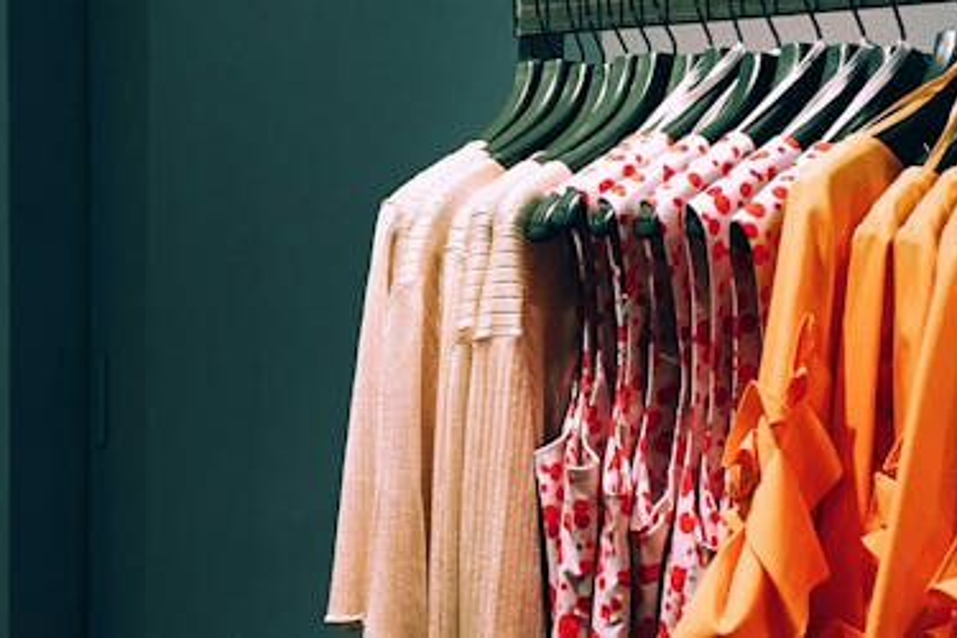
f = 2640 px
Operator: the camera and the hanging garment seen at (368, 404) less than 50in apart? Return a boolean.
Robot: false
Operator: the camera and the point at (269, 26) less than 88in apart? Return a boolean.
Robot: false
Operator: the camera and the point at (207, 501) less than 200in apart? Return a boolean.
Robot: true
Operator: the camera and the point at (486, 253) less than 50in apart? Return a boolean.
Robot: false
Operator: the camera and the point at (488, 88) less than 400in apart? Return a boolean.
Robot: true
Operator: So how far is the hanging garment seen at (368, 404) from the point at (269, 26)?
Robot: 1.048m
